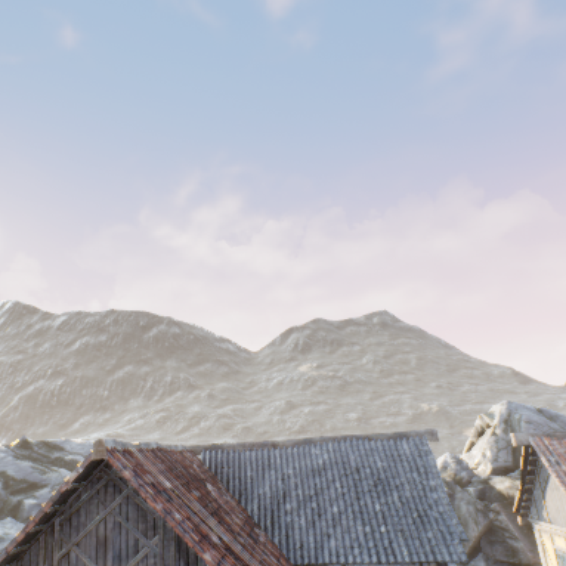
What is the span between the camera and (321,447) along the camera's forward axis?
593 inches

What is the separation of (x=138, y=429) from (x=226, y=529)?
238 ft

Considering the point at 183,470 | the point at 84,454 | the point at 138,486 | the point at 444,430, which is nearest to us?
the point at 138,486

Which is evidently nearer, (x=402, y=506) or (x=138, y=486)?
(x=138, y=486)

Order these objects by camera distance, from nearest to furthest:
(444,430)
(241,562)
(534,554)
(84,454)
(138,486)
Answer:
1. (138,486)
2. (241,562)
3. (534,554)
4. (84,454)
5. (444,430)

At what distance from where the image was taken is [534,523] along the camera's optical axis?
55.8ft

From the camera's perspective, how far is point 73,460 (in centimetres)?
2604

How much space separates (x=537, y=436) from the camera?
16071mm

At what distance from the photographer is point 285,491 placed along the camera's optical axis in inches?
542

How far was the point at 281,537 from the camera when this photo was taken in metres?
12.5

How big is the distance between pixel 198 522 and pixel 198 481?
3425 mm

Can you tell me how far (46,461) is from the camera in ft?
84.1

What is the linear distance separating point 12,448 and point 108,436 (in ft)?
156

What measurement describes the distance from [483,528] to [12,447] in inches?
984

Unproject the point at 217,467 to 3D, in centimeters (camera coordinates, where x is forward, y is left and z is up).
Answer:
(1452, 214, -598)

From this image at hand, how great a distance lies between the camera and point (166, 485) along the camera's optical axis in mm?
8814

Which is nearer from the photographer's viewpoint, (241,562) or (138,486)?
(138,486)

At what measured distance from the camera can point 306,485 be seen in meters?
13.9

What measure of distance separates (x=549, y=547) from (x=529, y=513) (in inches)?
48.1

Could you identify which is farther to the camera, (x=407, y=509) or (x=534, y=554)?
(x=534, y=554)

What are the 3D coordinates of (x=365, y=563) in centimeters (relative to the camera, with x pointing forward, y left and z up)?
(1196, -196, -714)

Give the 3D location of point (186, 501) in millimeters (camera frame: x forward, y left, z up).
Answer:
(8915, 1936, -4390)

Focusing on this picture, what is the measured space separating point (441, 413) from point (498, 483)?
6192cm
